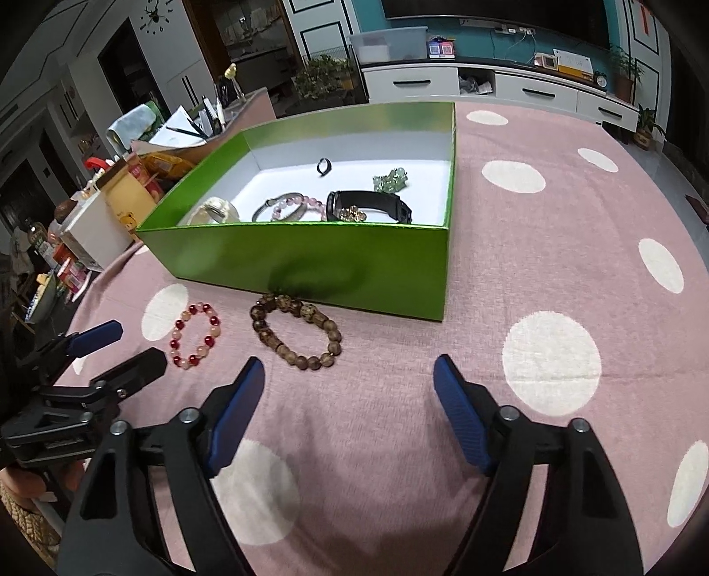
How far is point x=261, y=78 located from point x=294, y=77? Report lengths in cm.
About 62.4 centimeters.
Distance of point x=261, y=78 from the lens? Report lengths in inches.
Looks like 96.6 inches.
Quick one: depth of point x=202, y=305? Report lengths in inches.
Its depth is about 8.5 inches.
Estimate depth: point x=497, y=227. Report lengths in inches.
I'd estimate 7.7 inches.
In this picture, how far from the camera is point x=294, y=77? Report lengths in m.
The camera is 2.872 meters from point x=294, y=77.
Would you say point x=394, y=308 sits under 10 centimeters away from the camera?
No
